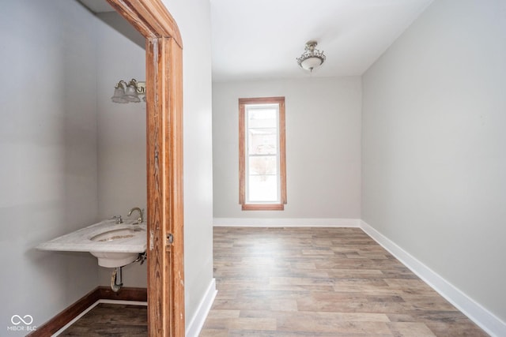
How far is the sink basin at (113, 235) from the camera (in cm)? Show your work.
Edges: (90, 239), (143, 230)
True size ≈ 43.0 cm
Size in the image = sqrt((143 - 90)^2 + (239 - 230)^2) = 54 px
Focal length ≈ 210 px
Distance from the camera = focal length * true size / size in the image = 210 * 43.0 / 54 = 167.2 cm
